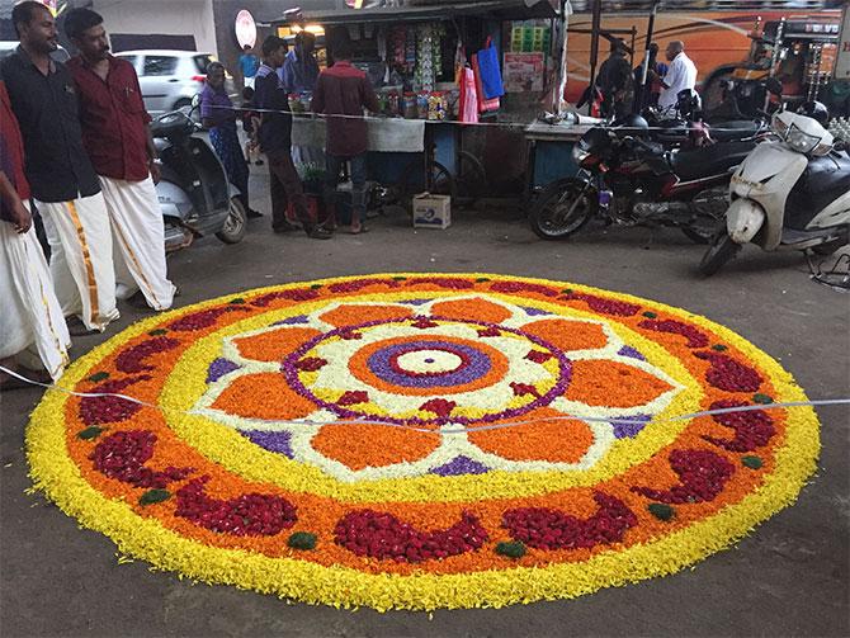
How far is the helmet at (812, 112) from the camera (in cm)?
643.4
